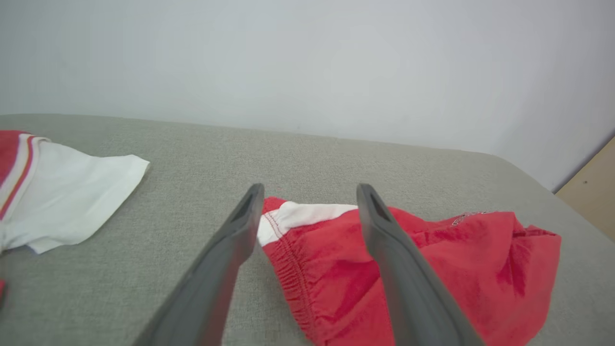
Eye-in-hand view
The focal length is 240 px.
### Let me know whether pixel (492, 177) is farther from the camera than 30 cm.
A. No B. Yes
B.

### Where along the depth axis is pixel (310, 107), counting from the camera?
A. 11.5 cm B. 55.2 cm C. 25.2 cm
B.

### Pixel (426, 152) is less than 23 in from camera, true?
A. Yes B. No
A.

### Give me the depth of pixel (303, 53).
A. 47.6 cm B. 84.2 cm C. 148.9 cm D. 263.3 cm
A.

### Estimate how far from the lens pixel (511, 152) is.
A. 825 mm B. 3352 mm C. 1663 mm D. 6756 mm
A.

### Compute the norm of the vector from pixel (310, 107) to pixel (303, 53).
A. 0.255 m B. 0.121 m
B.

